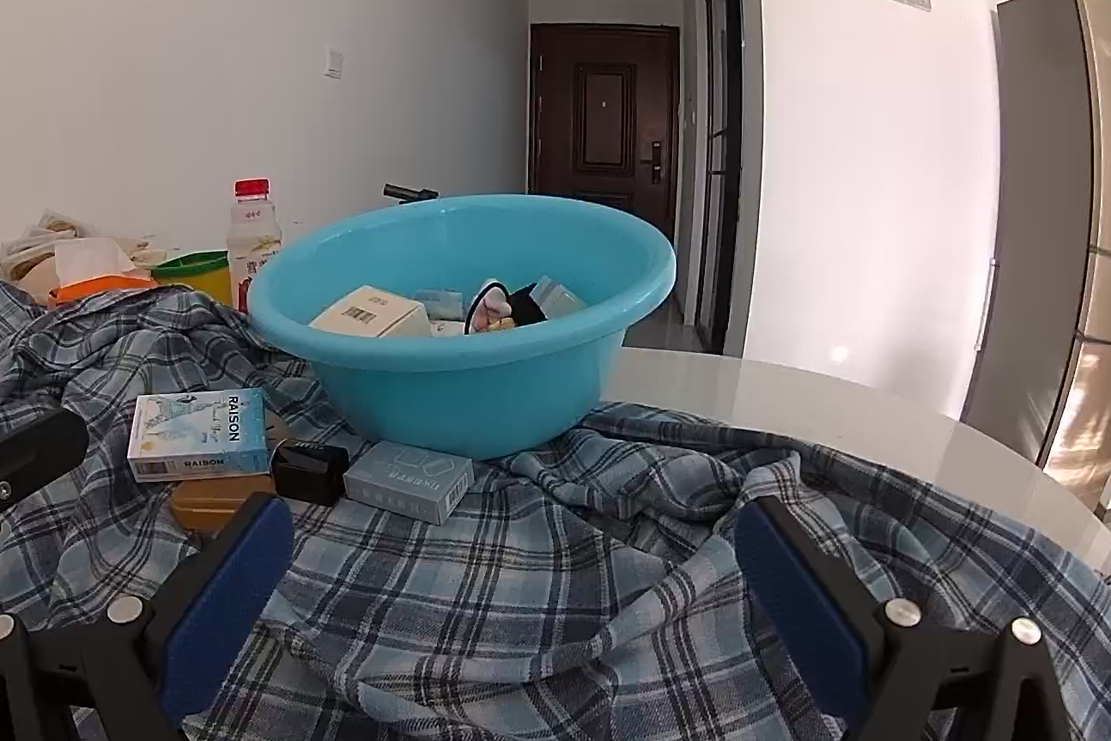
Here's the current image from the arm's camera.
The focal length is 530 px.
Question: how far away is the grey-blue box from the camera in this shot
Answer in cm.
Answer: 28.6 cm

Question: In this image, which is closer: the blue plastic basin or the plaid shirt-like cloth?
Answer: the plaid shirt-like cloth

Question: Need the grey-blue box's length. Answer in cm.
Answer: 6.9 cm

